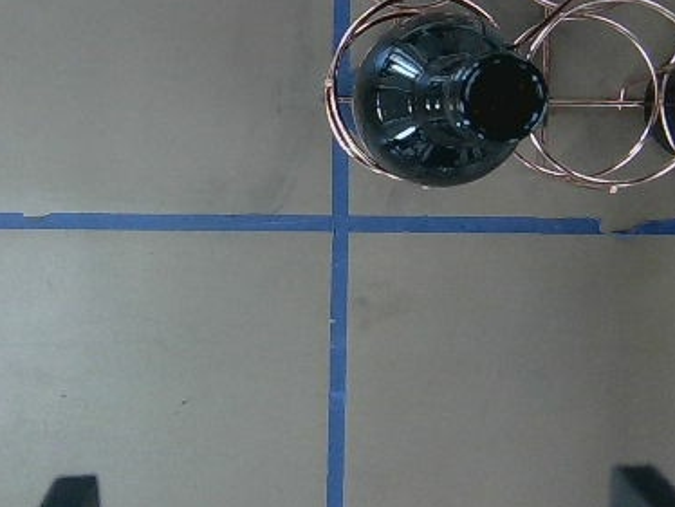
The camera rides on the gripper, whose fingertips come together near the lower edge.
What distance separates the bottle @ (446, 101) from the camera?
0.255 m
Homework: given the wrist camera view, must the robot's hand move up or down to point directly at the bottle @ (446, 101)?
up
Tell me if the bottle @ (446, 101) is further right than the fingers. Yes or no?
yes
